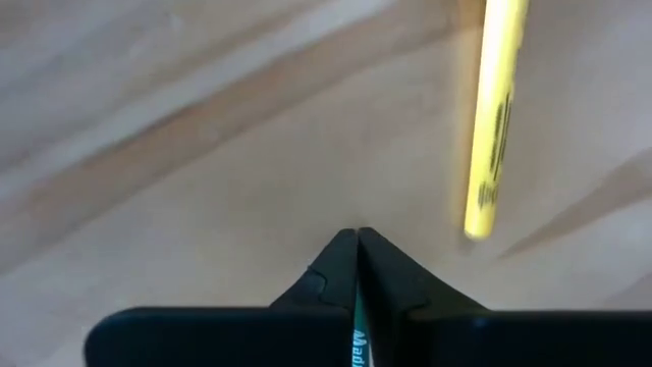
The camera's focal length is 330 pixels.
How far away from the viewer does the spot at (90, 253) sit? Answer in cm. Answer in a sentence.

The range from the camera to the spot at (90, 253) is 7.6cm.

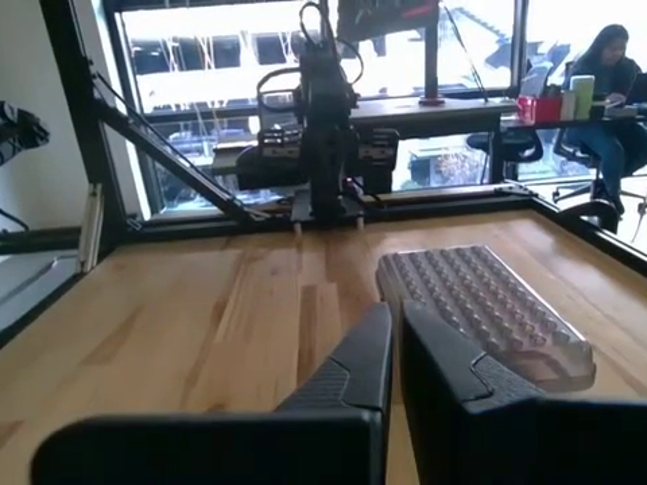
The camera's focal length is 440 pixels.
How far away from the viewer does the spot at (173, 111) sit? Answer in cm. Answer in a sentence.

The range from the camera to the spot at (173, 111) is 319.7cm.

